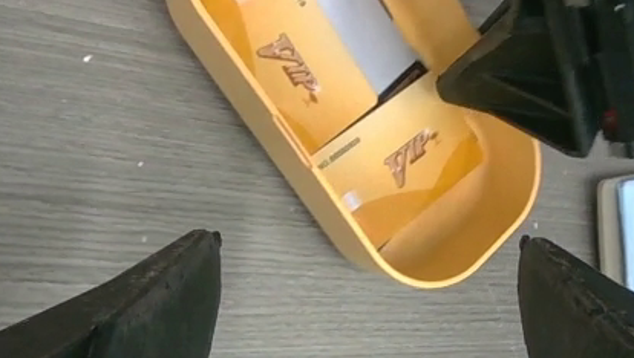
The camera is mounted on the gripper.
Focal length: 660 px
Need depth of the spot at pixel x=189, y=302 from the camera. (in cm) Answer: About 12.8 cm.
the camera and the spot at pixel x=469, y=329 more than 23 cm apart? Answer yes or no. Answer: Yes.
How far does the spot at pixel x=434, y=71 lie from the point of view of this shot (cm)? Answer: About 31.9 cm.
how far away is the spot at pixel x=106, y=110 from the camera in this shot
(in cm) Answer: About 26.8 cm.
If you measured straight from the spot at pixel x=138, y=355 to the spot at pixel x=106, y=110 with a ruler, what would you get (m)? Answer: About 0.183 m.
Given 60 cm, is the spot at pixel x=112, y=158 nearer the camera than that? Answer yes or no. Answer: Yes.
